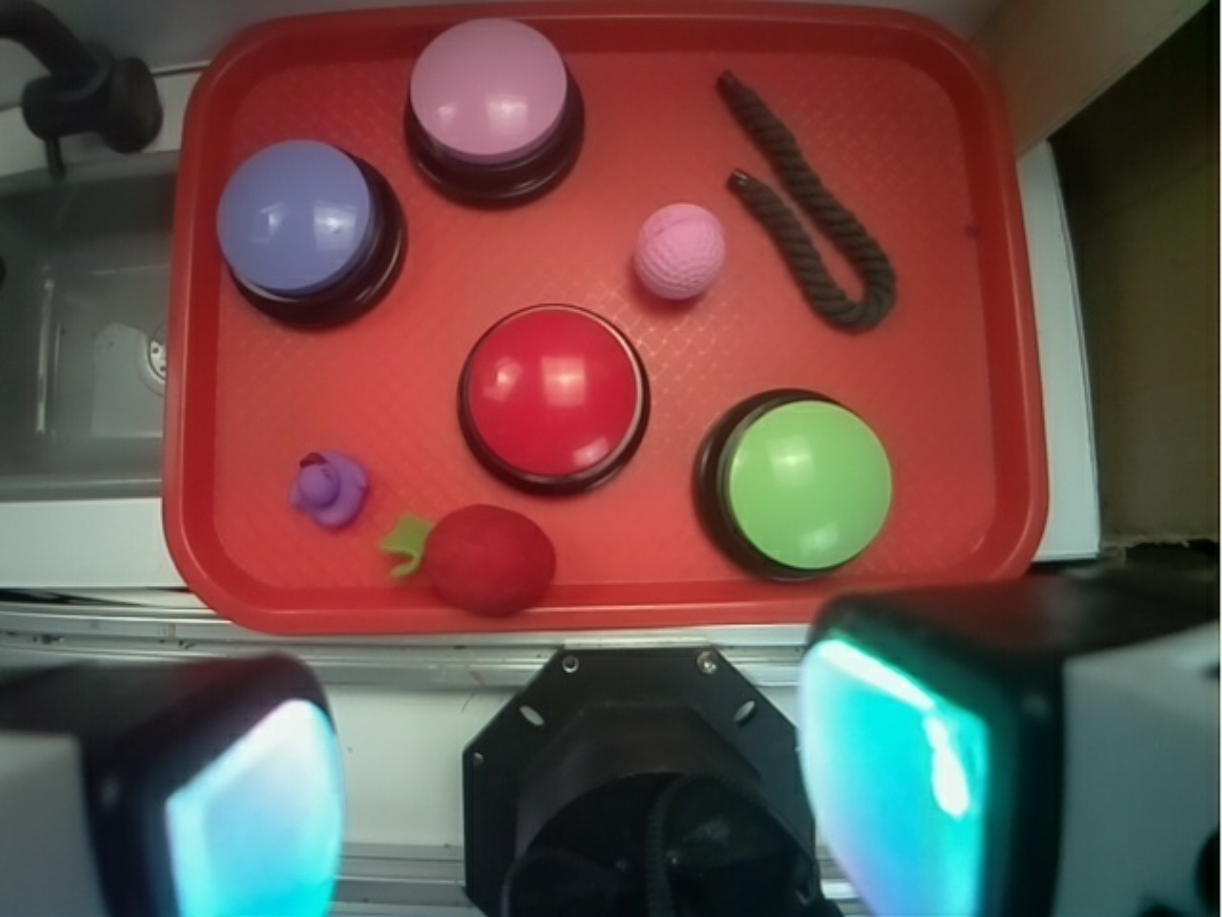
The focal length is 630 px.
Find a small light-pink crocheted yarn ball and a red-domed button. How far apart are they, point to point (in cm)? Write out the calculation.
Small light-pink crocheted yarn ball: pixel (680, 253), depth ≈ 26.2 cm
Red-domed button: pixel (556, 398), depth ≈ 26.2 cm
Gap in the image plane ≈ 8.0 cm
Depth gap = 26.2 − 26.2 = 0.0 cm
Straight-line distance = √(gap in the image plane² + depth gap²) = √(8.0² + 0.0²) = 8.0 cm
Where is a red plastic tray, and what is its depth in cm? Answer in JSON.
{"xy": [955, 287], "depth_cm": 30.3}
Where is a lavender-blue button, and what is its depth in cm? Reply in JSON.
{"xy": [306, 224], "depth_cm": 26.9}
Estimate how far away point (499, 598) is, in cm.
25.9
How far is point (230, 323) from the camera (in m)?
0.30
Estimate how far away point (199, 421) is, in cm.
29.0
